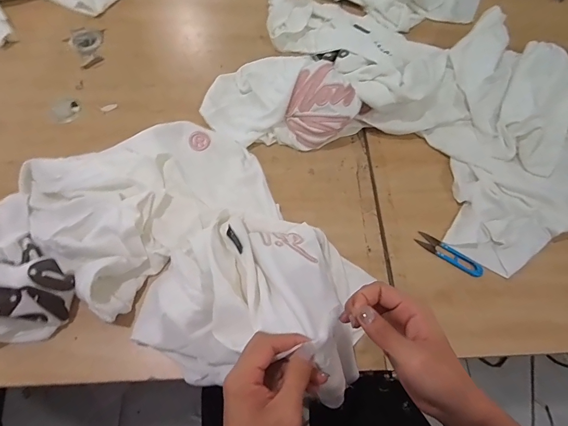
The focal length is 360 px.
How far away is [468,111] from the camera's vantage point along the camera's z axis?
73.2cm

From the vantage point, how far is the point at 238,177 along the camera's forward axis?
654 mm

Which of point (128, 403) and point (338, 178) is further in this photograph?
point (128, 403)

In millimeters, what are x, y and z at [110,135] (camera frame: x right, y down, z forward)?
(-342, -154, 707)

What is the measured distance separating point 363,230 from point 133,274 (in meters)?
0.396

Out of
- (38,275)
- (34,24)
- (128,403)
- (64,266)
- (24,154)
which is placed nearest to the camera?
(38,275)

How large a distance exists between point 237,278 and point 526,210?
1.724 feet

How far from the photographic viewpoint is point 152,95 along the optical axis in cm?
75.1

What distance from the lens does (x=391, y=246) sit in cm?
63.6

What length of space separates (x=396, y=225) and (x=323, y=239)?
0.147 meters

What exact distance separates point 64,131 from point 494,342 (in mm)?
867

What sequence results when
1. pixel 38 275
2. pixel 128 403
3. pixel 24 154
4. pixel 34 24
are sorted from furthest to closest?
pixel 128 403 → pixel 34 24 → pixel 24 154 → pixel 38 275

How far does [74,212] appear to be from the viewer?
1.913 feet

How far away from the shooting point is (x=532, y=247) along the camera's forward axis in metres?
0.625

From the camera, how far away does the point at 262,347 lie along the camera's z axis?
0.359 metres

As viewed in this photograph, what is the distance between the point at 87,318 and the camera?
55.1cm

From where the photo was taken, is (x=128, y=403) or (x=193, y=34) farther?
(x=128, y=403)

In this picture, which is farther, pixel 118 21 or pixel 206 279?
pixel 118 21

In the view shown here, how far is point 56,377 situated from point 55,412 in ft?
2.780

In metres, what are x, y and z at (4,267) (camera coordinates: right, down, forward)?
(-0.385, 0.076, 0.494)

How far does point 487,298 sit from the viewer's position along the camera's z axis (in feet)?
1.990

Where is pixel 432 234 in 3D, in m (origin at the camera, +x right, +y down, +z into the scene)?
(0.269, 0.038, 0.650)

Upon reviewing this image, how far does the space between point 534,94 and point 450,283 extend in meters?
0.407
